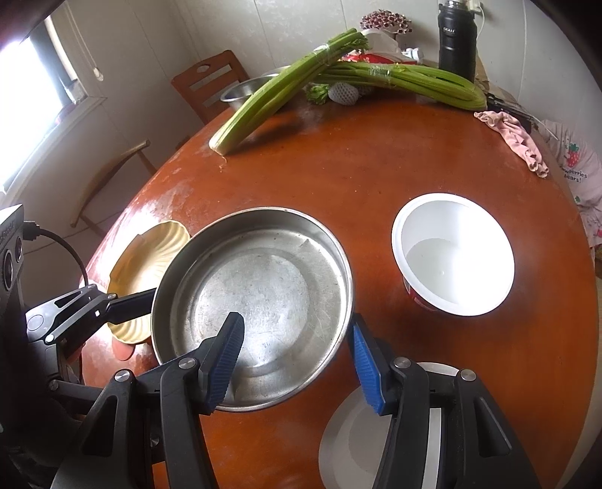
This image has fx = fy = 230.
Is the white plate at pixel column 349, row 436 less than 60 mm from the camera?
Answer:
Nope
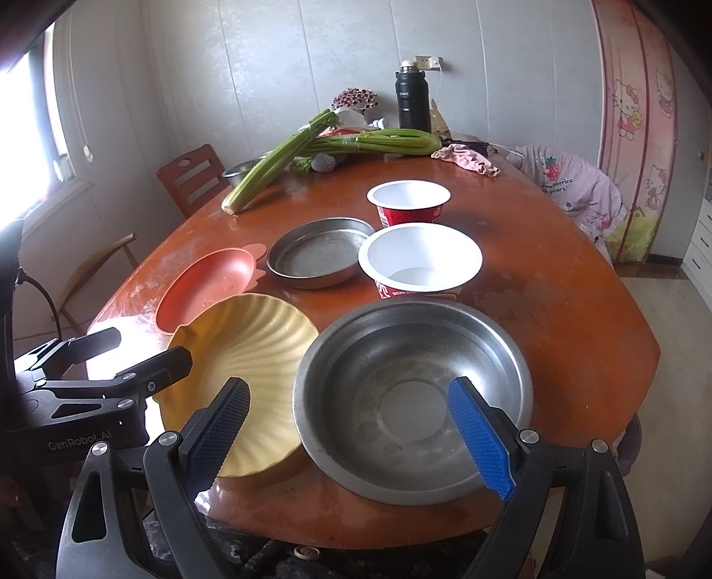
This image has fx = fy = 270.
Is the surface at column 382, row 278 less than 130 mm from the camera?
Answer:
Nope
